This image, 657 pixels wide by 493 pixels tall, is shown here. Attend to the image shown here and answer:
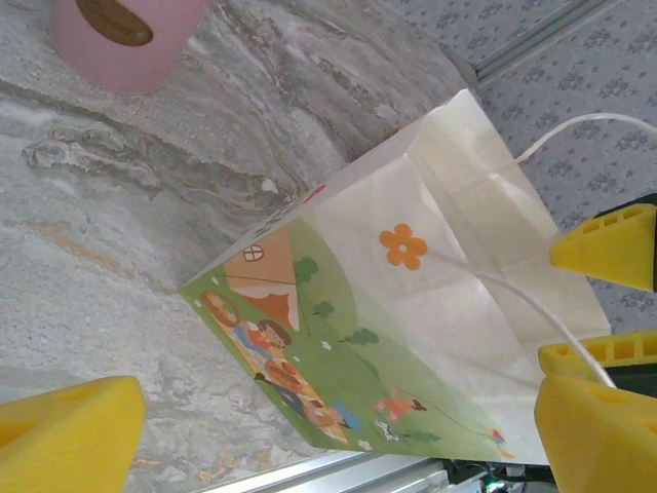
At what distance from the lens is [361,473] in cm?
44.0

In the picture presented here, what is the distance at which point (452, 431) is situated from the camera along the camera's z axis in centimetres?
26.6

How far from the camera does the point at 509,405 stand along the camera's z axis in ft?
0.72

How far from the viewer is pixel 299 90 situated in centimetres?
53.7

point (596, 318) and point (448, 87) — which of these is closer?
point (596, 318)

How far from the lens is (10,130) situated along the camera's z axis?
0.31 meters

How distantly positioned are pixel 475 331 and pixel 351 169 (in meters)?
0.12

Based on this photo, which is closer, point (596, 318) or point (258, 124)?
point (596, 318)

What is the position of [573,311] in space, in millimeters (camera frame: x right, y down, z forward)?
(177, 48, 295)

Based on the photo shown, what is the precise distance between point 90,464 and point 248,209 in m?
0.37

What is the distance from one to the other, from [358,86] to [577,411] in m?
0.62

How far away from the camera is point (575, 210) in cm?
81.5

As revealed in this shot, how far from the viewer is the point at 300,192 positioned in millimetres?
490

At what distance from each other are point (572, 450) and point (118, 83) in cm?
42.1

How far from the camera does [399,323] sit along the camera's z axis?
231mm

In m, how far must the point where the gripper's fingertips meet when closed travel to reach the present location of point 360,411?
0.24

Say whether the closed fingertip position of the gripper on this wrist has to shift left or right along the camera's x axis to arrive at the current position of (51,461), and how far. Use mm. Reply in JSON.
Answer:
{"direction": "left", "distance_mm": 48}

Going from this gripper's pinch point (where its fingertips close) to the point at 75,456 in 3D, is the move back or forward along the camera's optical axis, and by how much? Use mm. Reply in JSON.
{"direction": "back", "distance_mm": 21}

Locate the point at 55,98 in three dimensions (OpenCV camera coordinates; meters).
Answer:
(-0.238, -0.128, 0.341)

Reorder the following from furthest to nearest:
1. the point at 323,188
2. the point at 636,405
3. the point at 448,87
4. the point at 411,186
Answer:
the point at 448,87, the point at 323,188, the point at 411,186, the point at 636,405

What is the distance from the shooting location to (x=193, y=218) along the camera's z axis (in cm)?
39.3

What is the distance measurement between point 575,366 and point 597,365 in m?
0.01

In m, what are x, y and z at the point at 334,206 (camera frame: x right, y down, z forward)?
(0.000, -0.021, 0.215)

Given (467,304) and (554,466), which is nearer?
(554,466)

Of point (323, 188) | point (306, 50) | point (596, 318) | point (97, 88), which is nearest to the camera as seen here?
point (323, 188)

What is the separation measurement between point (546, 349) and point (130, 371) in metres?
0.30

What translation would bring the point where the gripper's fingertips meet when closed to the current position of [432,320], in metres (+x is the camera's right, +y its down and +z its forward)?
(0.052, 0.005, 0.124)
